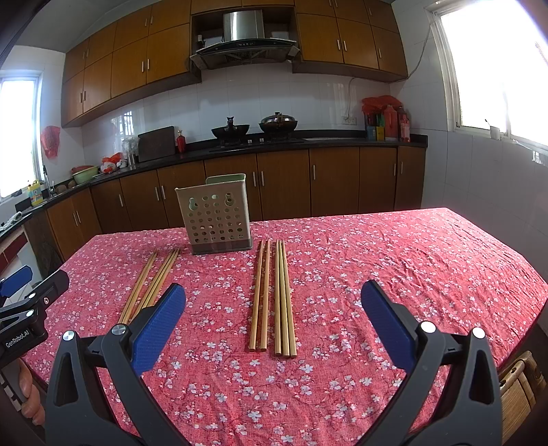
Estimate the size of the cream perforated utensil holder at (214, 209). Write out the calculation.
True size ≈ 15.5 cm
Opposite edges: (209, 177), (217, 252)
Apparent size = √((217 − 209)² + (252 − 177)²) = 75 px
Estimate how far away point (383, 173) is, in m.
1.551
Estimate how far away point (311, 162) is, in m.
1.478
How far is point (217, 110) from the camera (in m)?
1.747
